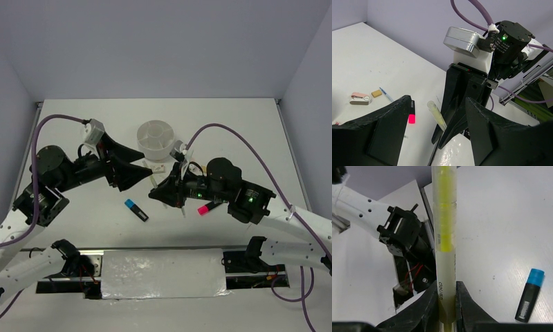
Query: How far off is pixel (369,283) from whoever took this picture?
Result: ~588 mm
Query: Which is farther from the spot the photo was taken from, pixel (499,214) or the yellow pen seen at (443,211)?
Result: pixel (499,214)
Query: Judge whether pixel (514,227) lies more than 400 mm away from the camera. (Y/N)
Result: Y
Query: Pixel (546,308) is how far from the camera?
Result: ~370 mm
